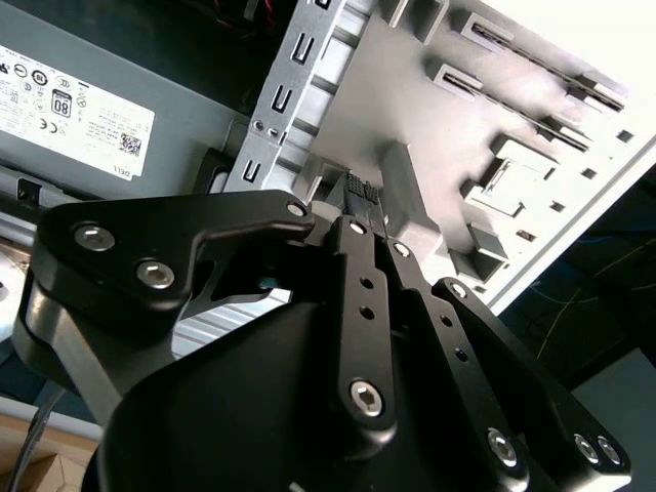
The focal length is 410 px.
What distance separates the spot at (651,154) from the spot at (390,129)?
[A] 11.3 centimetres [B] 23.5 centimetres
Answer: B
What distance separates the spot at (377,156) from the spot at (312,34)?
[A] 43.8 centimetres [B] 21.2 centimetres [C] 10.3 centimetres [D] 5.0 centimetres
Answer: B
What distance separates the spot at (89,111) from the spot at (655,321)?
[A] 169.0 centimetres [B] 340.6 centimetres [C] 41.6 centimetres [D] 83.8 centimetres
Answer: A
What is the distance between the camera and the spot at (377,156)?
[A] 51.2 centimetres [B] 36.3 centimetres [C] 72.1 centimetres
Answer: B
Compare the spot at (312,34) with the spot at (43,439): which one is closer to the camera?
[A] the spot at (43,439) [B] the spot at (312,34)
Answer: B
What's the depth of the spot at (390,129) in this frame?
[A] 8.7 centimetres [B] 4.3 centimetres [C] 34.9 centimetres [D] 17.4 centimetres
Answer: C
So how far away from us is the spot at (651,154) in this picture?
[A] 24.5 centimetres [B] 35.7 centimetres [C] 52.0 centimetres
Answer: B
